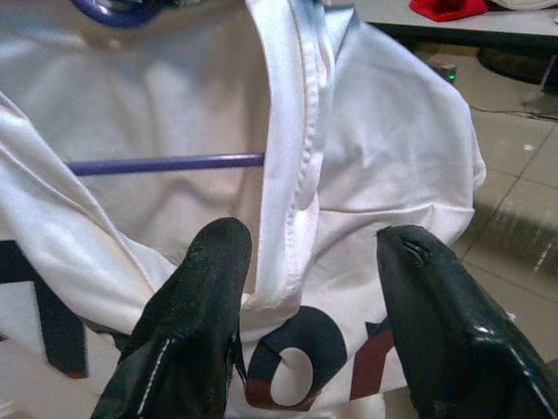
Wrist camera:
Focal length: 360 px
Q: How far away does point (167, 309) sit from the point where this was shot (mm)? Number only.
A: 64
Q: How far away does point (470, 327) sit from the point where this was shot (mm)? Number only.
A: 61
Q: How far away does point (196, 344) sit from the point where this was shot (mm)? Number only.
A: 62
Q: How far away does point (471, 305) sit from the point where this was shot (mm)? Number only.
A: 63
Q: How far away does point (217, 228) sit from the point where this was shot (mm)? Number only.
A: 93
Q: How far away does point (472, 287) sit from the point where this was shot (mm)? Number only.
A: 66
